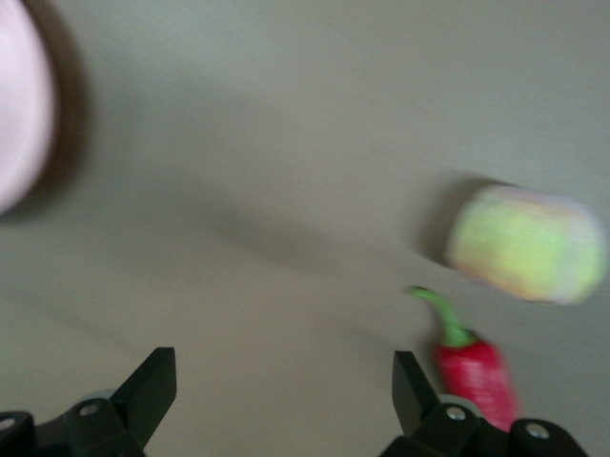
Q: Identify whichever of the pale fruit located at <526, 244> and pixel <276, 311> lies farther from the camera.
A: Pixel <276, 311>
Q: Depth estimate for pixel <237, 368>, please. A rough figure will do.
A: 30 centimeters
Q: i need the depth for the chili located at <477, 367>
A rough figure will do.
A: 25 centimeters
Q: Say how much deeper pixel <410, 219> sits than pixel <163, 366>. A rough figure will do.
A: 12 centimeters
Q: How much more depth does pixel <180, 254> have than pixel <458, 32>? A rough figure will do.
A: 6 centimeters
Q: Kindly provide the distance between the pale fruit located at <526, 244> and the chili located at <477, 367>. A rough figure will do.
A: 10 centimeters
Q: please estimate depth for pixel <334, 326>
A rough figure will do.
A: 28 centimeters
